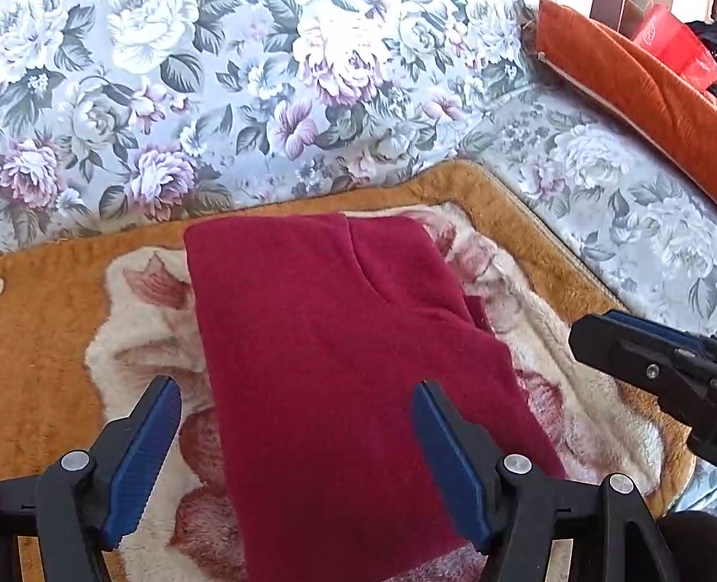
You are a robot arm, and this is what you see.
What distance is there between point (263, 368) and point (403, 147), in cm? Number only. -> 36.6
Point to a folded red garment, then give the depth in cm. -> (338, 370), 19.9 centimetres
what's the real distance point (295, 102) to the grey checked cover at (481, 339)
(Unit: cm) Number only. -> grey checked cover not found
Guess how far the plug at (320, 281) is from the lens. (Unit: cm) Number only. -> no plug in this image
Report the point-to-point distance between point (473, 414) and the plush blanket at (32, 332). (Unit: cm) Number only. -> 34.2
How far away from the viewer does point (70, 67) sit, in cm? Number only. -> 28.0
